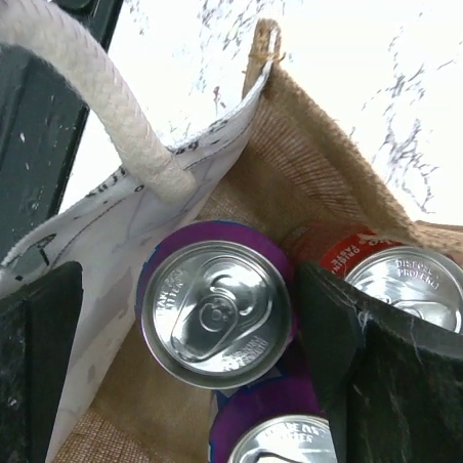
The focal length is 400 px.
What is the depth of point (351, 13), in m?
0.251
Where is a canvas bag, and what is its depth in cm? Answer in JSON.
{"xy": [320, 173], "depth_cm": 15.2}
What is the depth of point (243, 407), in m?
0.154
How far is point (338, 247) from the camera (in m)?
0.153
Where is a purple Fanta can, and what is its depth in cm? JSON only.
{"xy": [215, 313], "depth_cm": 14.4}
